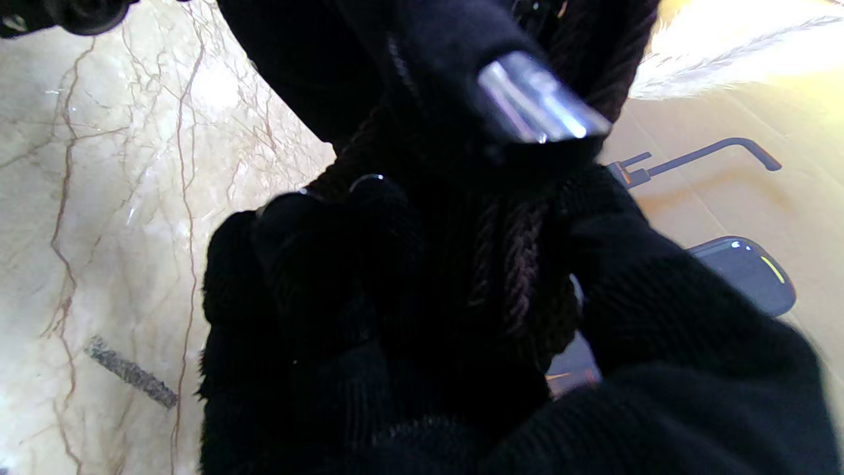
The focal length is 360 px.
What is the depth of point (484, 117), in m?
0.04
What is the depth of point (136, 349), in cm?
17.7
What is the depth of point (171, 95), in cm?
25.2
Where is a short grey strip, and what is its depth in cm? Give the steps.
Position in the image: (129, 373)
Edges: (89, 342), (176, 405)
Apparent size = sqrt((176 - 89)^2 + (405 - 342)^2) = 107 px
Physical size ≈ 5.1 cm
Depth = focal length * physical size / apparent size = 360 * 5.1 / 107 = 17.2 cm
